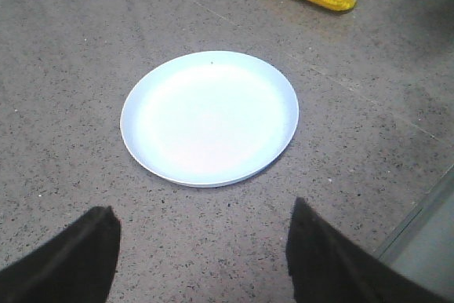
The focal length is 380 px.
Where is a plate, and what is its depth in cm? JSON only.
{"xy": [211, 117], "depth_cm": 41.2}
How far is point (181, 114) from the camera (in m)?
0.42
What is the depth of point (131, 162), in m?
0.39
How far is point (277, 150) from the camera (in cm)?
36.8
